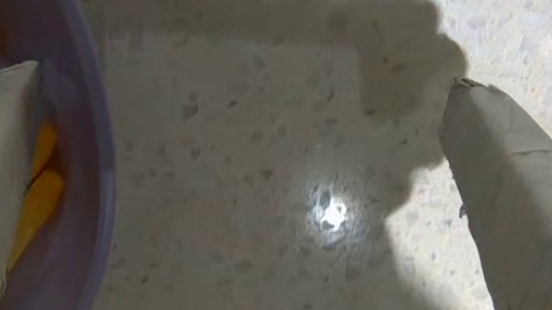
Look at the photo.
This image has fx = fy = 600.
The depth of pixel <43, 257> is 149 millimetres.
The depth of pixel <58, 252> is 149 millimetres.
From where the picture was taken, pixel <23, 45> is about 132 millimetres away.
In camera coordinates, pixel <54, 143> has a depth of 140 millimetres.
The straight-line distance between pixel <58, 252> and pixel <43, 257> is 4 millimetres.
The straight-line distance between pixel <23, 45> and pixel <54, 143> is 24 millimetres.
